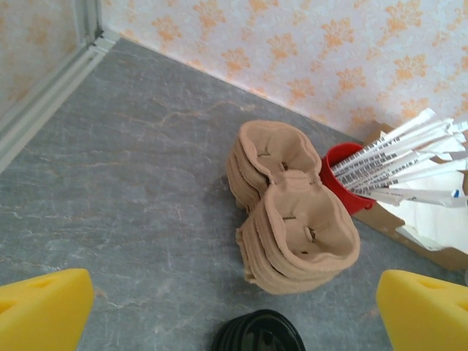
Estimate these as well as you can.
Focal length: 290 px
Prompt: Is it a move to the right to line the TCP up with the brown pulp cup carriers at (292, 219)? Write 1 for yes and 0 for no.
Response: 1

Prompt: how far ahead along the gripper direction is the brown pulp cup carriers at (292, 219)
Response: The brown pulp cup carriers at (292, 219): 22.8 cm.

